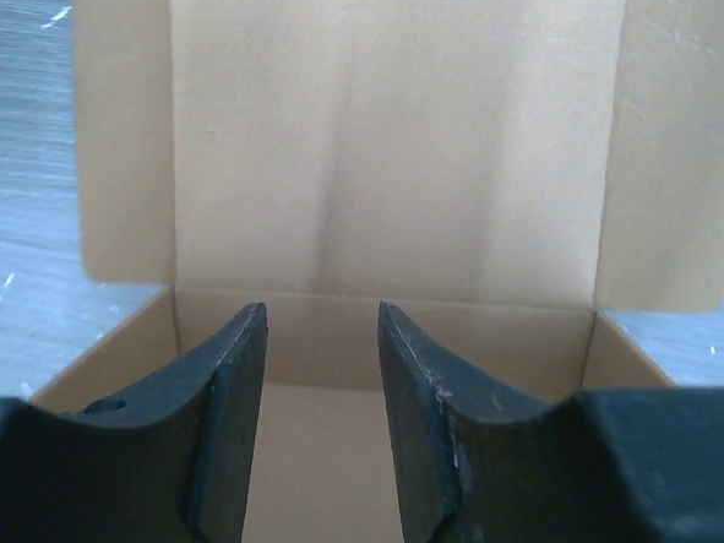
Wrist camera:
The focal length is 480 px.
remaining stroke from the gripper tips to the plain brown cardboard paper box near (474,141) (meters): 0.140
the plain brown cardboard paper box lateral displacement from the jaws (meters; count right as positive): +0.086
